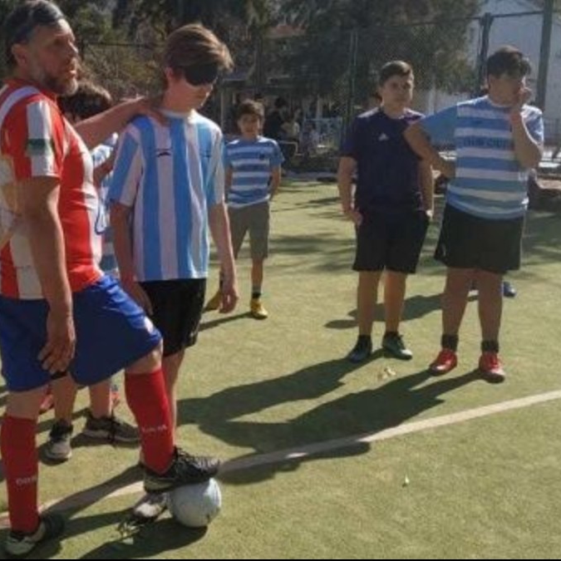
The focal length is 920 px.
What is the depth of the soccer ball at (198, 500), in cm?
353.3
